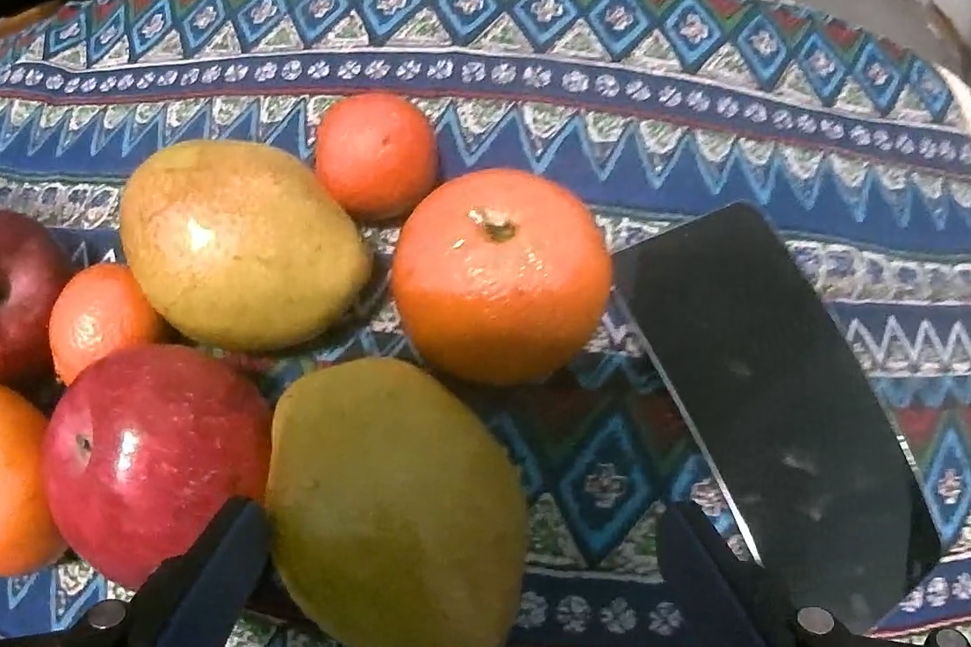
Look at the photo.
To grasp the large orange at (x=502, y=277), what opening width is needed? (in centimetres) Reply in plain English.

The physical width of the large orange at (x=502, y=277) comes out to 6 centimetres.

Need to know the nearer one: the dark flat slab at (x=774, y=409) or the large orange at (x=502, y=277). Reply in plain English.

Of the dark flat slab at (x=774, y=409) and the large orange at (x=502, y=277), the lower depth value goes to the large orange.

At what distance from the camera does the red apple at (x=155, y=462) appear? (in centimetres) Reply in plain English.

Seen from the camera, the red apple at (x=155, y=462) lies at a depth of 11 centimetres.

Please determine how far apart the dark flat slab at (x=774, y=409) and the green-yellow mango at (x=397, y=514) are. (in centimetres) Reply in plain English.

The actual distance between the dark flat slab at (x=774, y=409) and the green-yellow mango at (x=397, y=514) is close to 13 centimetres.

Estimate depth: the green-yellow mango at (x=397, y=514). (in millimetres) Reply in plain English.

The z-distance from the camera to the green-yellow mango at (x=397, y=514) is 106 millimetres.

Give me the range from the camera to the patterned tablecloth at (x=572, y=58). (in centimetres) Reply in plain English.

The patterned tablecloth at (x=572, y=58) lies at roughly 21 centimetres from the camera.

